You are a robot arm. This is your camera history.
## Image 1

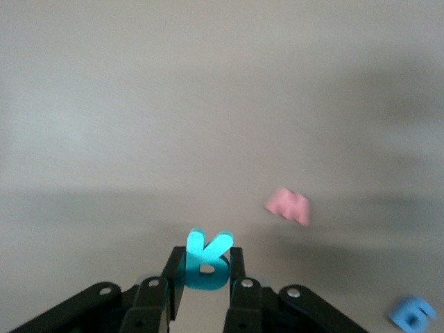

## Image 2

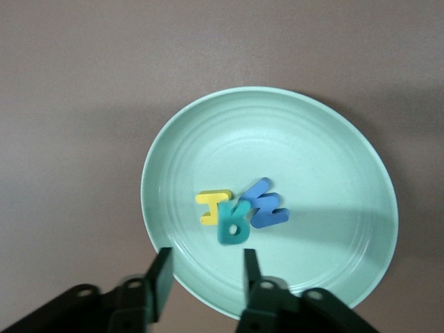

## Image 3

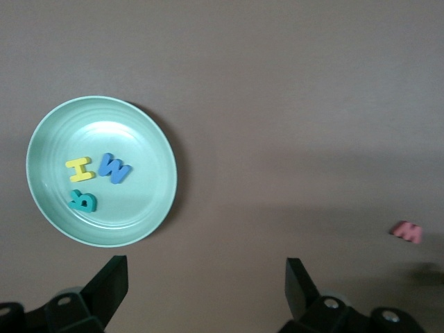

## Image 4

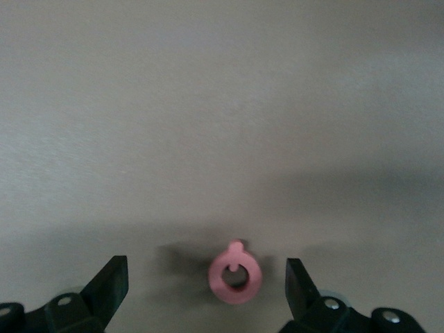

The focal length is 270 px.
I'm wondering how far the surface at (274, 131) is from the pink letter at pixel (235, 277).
About 97 mm

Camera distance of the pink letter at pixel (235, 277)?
About 171 mm

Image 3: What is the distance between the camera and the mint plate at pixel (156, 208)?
About 364 mm

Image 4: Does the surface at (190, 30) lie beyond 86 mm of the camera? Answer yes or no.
Yes

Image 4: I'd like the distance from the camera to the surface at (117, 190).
About 169 mm

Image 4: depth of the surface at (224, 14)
About 172 mm

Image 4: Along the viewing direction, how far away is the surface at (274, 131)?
About 173 mm

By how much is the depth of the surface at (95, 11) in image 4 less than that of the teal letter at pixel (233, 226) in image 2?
66 mm

